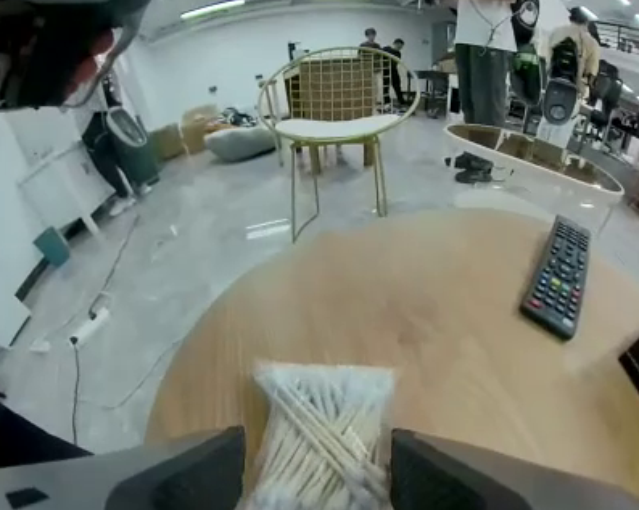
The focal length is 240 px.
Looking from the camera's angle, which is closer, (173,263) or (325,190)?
(173,263)

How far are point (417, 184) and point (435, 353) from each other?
1620 millimetres

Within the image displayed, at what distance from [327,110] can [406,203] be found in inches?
33.08

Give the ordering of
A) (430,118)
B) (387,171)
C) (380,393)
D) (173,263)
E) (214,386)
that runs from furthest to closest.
(430,118), (387,171), (173,263), (214,386), (380,393)

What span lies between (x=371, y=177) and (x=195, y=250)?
1212 millimetres

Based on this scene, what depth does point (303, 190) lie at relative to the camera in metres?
1.597

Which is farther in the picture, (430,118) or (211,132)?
(430,118)

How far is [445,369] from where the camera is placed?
129 millimetres

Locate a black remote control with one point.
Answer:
(557, 275)

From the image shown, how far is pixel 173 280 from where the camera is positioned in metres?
0.991

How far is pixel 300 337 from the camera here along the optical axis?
16.4 centimetres

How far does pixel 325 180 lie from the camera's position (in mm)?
1697

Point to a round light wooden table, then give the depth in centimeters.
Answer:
(445, 329), 15.2 centimeters

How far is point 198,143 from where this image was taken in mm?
3412

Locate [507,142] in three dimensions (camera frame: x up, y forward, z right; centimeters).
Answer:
(50.1, 86.5, 76.4)

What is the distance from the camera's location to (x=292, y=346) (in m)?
0.158

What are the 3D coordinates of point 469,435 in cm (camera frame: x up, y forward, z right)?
(-9.1, 9.5, 8.1)

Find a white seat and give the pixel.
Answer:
[330,110]

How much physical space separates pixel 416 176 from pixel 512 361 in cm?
177.3

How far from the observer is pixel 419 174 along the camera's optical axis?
1.707m
